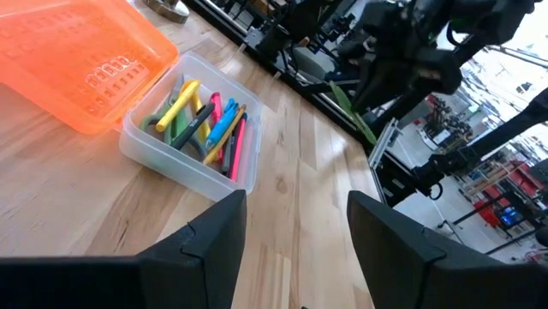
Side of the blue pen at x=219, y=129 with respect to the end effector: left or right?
left
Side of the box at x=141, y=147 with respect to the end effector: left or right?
left
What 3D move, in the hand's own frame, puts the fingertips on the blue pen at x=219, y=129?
left 78mm / down 26mm / forward 226mm
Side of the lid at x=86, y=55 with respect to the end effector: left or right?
left
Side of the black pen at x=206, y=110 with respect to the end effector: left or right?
left
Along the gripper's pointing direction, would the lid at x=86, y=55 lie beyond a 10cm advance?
yes
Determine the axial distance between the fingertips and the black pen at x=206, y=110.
approximately 243mm
